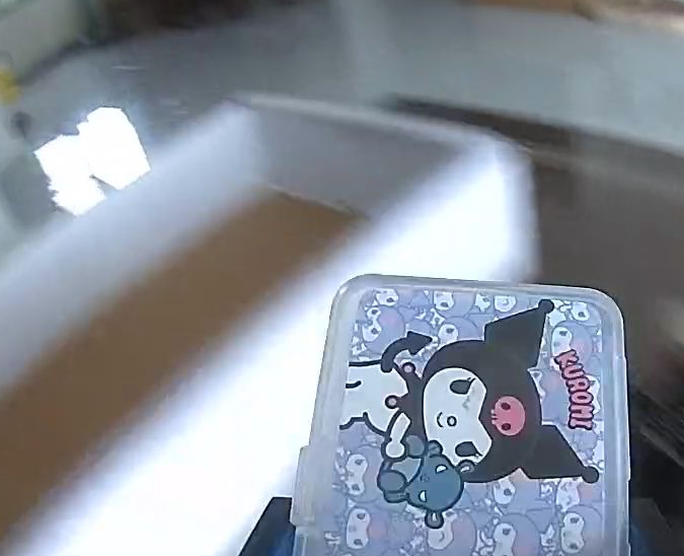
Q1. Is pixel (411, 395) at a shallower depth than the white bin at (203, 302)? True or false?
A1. true

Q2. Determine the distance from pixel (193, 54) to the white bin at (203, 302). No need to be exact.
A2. roughly 363 centimeters

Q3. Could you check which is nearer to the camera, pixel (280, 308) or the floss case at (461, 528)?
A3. the floss case at (461, 528)

